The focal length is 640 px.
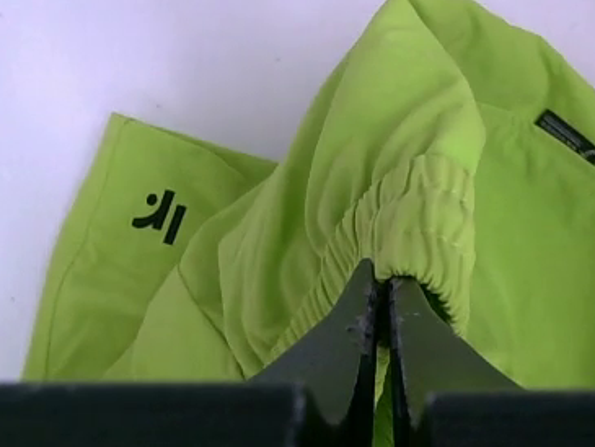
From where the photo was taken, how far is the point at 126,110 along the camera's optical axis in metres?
0.416

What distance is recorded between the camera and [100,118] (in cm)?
41.7

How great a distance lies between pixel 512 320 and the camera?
317 millimetres

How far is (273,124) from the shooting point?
0.405m

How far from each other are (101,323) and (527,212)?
248 millimetres

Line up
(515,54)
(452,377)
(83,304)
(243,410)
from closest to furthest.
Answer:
1. (243,410)
2. (452,377)
3. (515,54)
4. (83,304)

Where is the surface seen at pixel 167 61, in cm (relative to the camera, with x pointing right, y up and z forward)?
(-8.2, 10.4, 41.9)

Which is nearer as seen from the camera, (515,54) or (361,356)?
(361,356)

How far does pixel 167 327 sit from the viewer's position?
1.192 feet

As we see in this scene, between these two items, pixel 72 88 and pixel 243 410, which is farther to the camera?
pixel 72 88

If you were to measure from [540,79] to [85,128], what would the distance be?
0.900ft

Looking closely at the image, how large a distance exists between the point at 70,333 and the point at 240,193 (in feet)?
0.409

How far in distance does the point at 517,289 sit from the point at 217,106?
0.703 ft

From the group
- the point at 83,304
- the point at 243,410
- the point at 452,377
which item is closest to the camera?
the point at 243,410

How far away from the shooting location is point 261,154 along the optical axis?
0.402m

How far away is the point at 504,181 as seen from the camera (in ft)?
1.034

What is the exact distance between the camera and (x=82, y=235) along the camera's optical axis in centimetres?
40.4

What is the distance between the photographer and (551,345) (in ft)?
1.042

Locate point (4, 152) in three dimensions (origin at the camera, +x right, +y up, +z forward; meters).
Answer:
(-0.178, 0.045, 0.419)

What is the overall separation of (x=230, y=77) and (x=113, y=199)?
0.104 m

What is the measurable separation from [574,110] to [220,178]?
210 mm

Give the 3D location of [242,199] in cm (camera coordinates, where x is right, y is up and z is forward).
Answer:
(-3.2, 1.5, 38.0)

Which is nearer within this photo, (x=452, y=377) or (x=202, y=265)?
(x=452, y=377)
